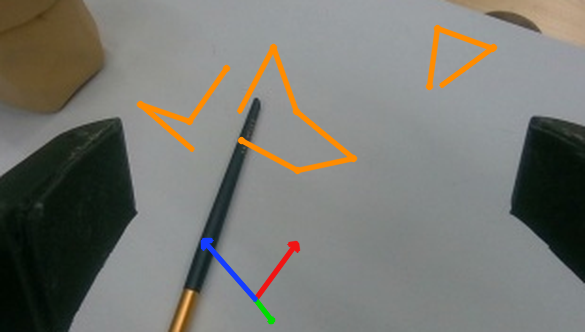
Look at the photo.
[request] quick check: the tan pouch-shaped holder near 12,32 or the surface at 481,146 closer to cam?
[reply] the tan pouch-shaped holder near 12,32
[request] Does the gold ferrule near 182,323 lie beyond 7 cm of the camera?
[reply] yes
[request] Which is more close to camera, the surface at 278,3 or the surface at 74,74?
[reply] the surface at 74,74
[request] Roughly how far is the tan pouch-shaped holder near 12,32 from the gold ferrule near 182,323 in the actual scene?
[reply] 15.3 cm
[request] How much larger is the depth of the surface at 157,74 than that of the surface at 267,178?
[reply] 3.7 cm
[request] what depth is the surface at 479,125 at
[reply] 22.7 cm
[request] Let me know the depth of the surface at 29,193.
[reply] 6.3 cm
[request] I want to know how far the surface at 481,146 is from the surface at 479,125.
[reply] 1.4 cm
